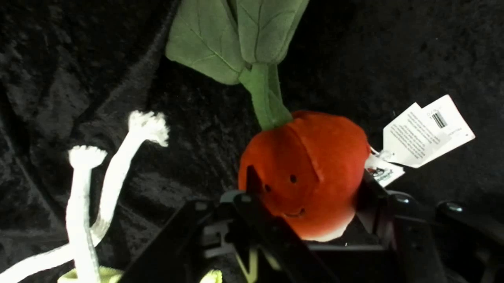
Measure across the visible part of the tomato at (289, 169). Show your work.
True size: about 6.2 cm
Edges: (241, 158), (358, 186)
Size in the image = sqrt((358 - 241)^2 + (186 - 158)^2) = 120 px
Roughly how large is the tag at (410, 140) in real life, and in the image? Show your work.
True size: about 3.9 cm
Edges: (388, 161), (434, 119)
Size in the image = sqrt((434 - 388)^2 + (161 - 119)^2) = 62 px
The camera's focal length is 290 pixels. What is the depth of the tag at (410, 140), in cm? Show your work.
Depth = focal length * true size / size in the image = 290 * 3.9 / 62 = 18.2 cm
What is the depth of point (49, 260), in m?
0.24
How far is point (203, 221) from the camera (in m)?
0.11
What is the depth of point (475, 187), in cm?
18.9
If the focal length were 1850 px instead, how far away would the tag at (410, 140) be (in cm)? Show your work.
Depth = focal length * true size / size in the image = 1850 * 3.9 / 62 = 116.4 cm
